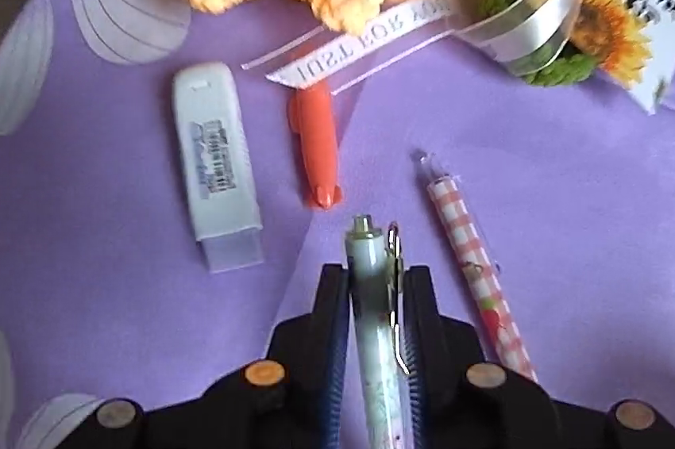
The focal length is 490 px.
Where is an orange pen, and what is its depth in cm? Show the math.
Position in the image: (310, 111)
Endpoints: (307, 88), (324, 208)
Span in the image = sqrt((324 - 307)**2 + (208 - 88)**2) = 121 px
Actual span ~ 4.5 cm
Depth = focal length * actual span / span in the image = 490 * 4.5 / 121 = 18.2 cm
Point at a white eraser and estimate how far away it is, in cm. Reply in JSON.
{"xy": [226, 226], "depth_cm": 15.4}
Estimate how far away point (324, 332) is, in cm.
9.3
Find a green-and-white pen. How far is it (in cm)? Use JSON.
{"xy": [372, 265], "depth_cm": 12.1}
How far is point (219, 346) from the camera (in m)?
0.15
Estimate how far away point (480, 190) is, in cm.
18.3
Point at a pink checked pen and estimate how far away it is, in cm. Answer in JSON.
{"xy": [460, 226], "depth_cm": 17.0}
